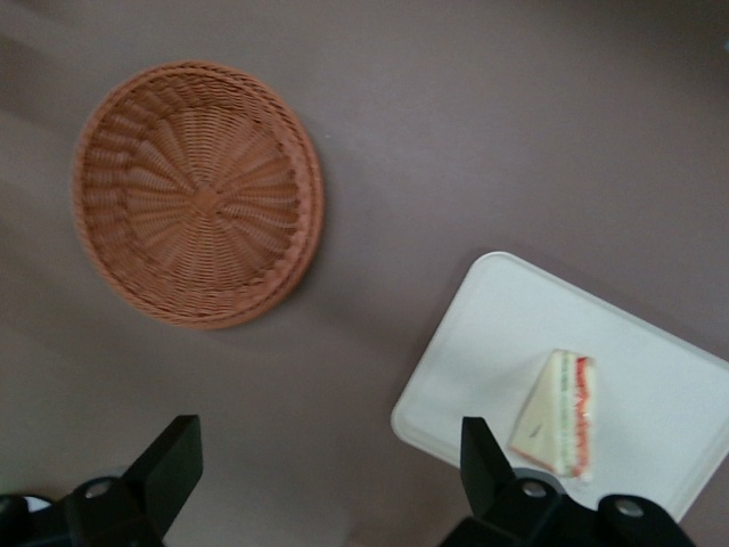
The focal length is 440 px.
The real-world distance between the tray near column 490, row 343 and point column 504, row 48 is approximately 33.9 cm.
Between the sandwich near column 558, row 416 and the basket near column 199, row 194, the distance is 49.7 cm.
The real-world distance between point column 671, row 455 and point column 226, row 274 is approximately 59.0 cm.
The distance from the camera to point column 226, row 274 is 53.9 cm.
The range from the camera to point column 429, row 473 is 57.0 cm.
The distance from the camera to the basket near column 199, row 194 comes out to 52.8 cm.
